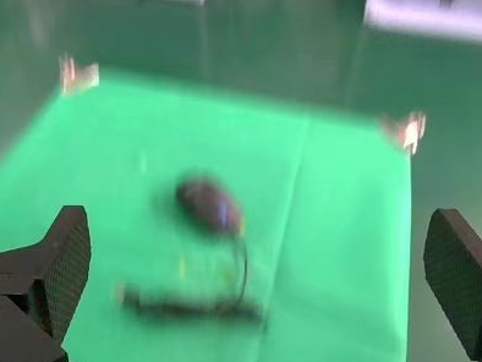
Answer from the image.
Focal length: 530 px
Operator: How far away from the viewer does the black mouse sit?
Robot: 25.3 inches
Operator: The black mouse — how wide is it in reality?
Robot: 2.0 inches
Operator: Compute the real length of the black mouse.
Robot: 3.8 inches
